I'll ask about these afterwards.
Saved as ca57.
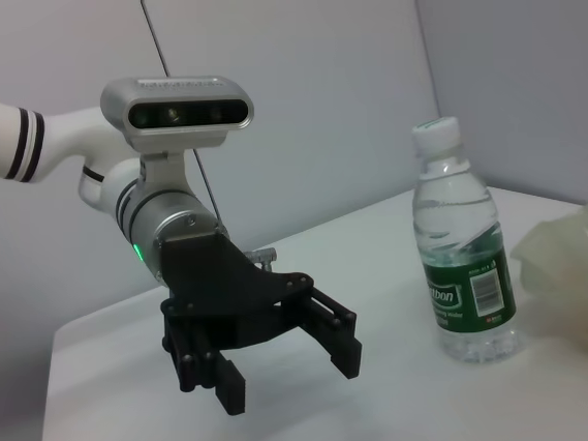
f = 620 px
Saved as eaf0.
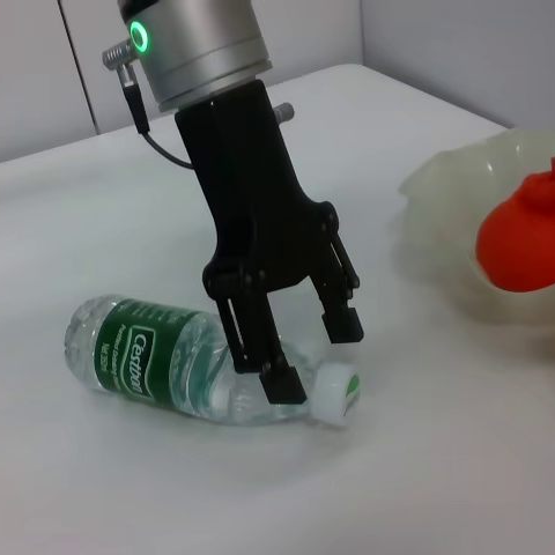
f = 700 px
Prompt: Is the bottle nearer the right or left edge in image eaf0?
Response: Left

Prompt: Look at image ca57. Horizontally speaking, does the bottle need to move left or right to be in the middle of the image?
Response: Left

